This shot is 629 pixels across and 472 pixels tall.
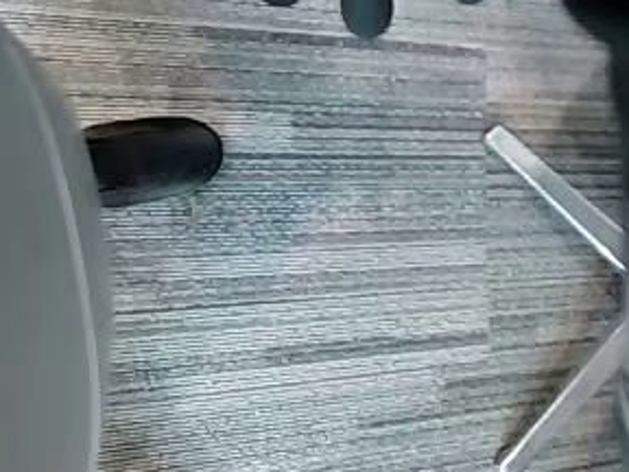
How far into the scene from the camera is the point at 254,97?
0.578 metres

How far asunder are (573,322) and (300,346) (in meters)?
0.278

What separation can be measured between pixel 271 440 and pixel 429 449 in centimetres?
14.7

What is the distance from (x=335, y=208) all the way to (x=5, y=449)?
45.2 centimetres

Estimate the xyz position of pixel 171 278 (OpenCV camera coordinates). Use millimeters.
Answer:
(-113, 31, 582)

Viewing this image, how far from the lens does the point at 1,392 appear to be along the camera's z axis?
0.163m

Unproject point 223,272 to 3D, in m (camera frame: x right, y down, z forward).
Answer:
(-0.073, 0.027, 0.590)

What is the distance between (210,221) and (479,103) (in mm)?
273

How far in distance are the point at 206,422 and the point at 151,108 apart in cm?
26.5

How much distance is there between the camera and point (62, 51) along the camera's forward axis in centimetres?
54.3

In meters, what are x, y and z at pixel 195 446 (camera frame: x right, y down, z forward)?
(-0.092, 0.169, 0.601)

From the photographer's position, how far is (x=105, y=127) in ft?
1.741

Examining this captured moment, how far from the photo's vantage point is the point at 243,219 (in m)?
0.588

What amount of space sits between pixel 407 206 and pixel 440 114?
0.094m

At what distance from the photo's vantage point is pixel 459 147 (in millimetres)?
619

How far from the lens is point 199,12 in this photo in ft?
1.838

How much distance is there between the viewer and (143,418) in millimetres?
591

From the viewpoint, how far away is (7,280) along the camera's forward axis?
0.166 m
